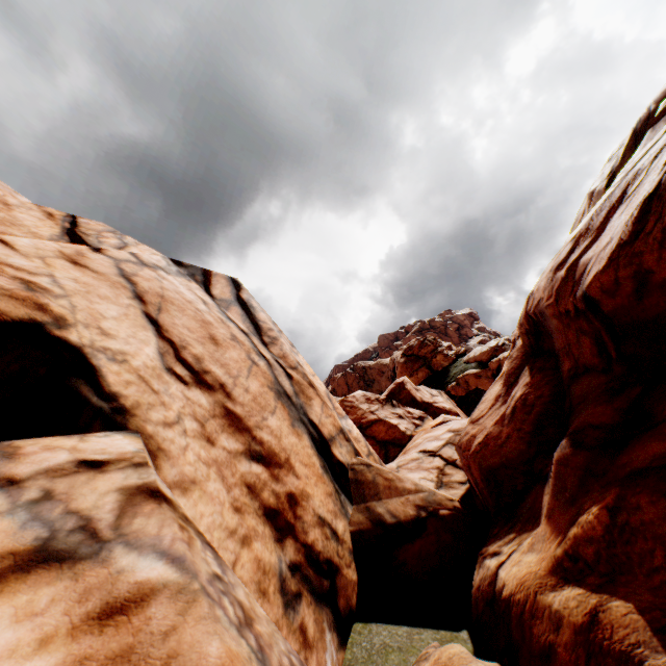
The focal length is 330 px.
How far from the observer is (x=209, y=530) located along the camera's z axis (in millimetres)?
5656

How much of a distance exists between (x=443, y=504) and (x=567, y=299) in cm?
683

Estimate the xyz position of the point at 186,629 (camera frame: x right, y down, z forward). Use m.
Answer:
(-1.05, 2.12, 2.39)

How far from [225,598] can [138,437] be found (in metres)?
3.00

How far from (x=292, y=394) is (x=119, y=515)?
8131 mm

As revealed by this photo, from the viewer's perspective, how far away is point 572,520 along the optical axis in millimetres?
5285

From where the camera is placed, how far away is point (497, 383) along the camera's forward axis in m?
13.5

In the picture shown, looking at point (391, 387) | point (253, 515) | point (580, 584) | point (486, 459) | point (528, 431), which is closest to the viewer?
point (580, 584)

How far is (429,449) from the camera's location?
1709 centimetres

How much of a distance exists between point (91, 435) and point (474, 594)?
831cm

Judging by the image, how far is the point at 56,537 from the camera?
292cm

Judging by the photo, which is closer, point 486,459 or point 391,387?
point 486,459

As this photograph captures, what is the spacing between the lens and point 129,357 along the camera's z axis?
6277 millimetres

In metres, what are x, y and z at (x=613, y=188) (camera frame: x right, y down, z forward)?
(5.71, -2.93, 6.78)

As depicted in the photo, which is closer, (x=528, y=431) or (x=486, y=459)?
(x=528, y=431)

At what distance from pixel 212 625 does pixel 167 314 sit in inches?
288

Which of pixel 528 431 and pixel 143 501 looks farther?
pixel 528 431

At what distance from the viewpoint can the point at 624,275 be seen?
5086 millimetres

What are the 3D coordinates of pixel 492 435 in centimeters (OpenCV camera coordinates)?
(471, 303, 983)

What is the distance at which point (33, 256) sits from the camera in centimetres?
621

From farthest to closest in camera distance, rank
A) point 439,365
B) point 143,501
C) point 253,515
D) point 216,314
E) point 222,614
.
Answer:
point 439,365, point 216,314, point 253,515, point 143,501, point 222,614

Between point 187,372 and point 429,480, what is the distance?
11.4 metres

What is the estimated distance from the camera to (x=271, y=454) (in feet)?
28.3
